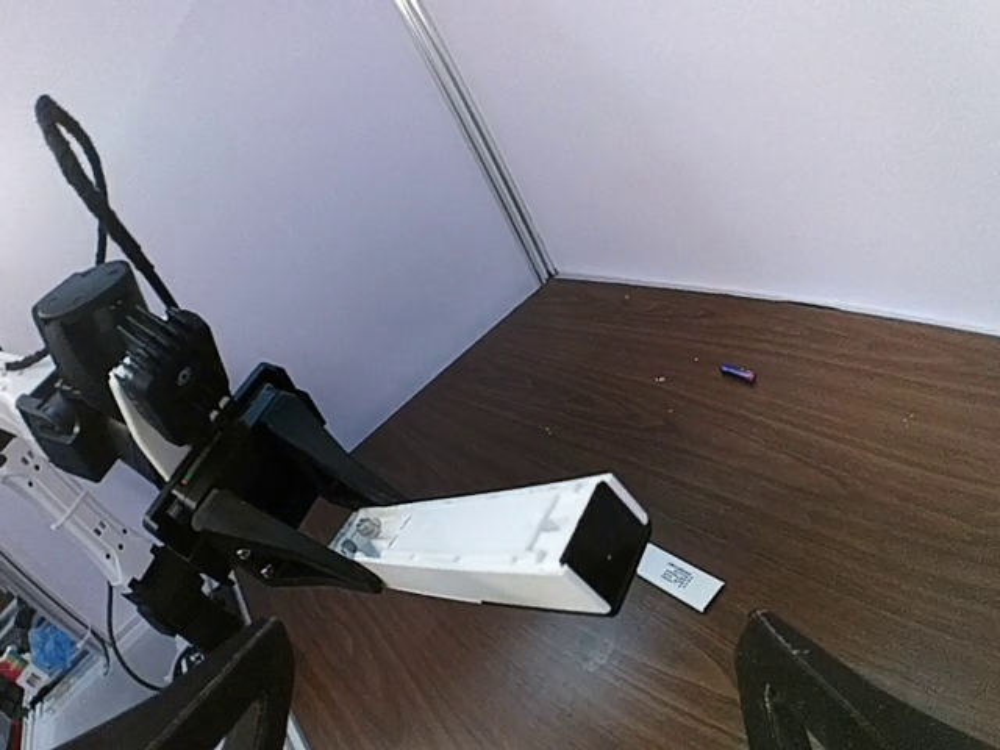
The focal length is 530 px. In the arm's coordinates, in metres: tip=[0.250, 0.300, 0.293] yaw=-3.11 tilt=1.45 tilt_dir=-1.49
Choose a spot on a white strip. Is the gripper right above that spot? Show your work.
White strip: at (689, 585)
Where the gripper would land: below the image
Offset right in the image ≈ 0.017 m
Offset up in the image ≈ 0.180 m
Image right, in the arm's axes = (cos(yaw), sin(yaw)) = (cos(-3.11), sin(-3.11)) = (-1.000, -0.032)
Image up, in the arm's axes = (-sin(yaw), cos(yaw)) = (0.032, -1.000)
Move = offset right * image right + offset up * image up = 0.017 * (-1.000, -0.032) + 0.180 * (0.032, -1.000) = (-0.011, -0.181) m
New position = tip + move = (0.250, 0.300) + (-0.011, -0.181) = (0.239, 0.119) m
Distance to move = sqrt((-0.011)^2 + (-0.181)^2) = 0.181 m
Lined up (within 0.02 m)? 0.181 >= 0.02, so no
